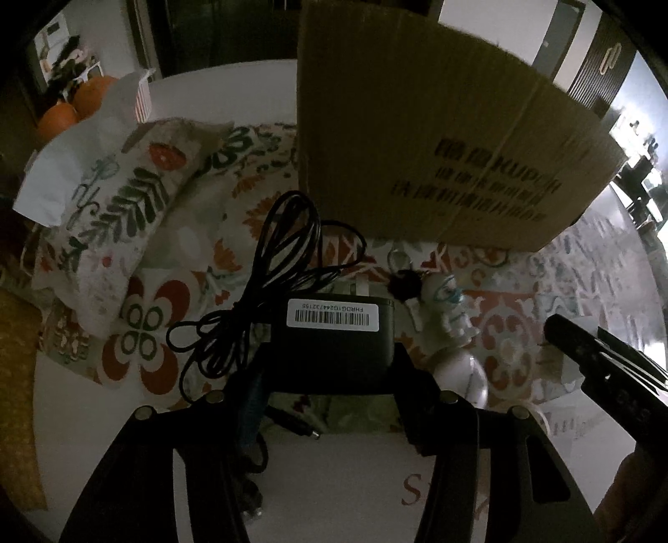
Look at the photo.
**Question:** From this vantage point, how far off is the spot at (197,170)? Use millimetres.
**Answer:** Somewhere near 210 millimetres.

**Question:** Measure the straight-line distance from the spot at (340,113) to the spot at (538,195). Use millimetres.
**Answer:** About 138 millimetres, straight-line.

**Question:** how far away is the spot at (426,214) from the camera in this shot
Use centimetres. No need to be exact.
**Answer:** Its depth is about 16 centimetres.

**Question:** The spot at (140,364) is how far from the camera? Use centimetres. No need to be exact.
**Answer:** 14 centimetres from the camera.

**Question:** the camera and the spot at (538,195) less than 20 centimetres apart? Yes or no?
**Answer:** yes

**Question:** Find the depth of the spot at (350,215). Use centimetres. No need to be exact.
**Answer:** I'd say 16 centimetres.

